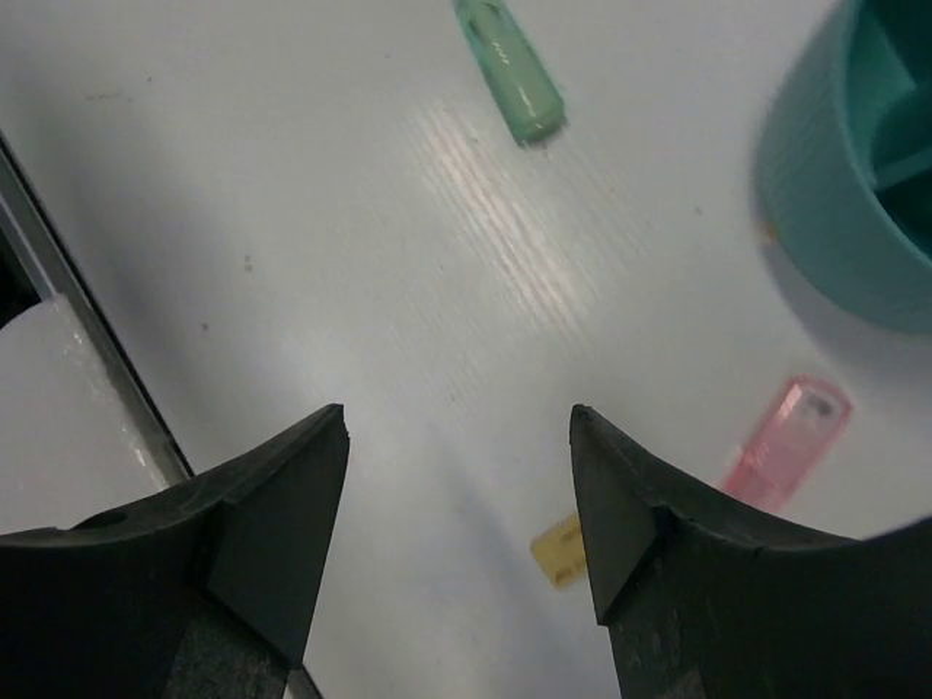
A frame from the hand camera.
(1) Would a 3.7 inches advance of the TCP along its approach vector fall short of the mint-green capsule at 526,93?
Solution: yes
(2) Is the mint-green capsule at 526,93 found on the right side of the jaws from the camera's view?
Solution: yes
